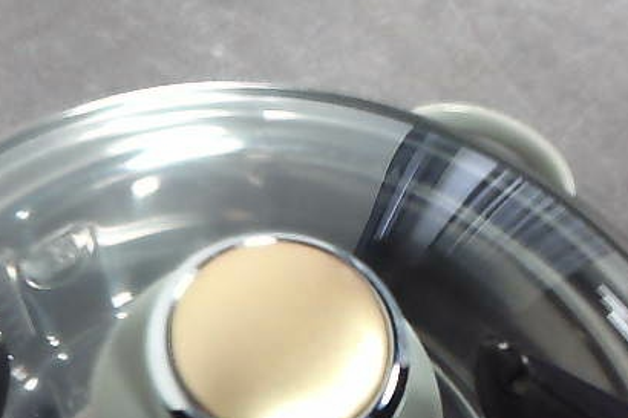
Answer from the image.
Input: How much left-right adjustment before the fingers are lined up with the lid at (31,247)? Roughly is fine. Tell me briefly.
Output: Maybe 3 inches left.
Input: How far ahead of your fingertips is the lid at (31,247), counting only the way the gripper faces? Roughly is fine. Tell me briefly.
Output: 3 inches or so.
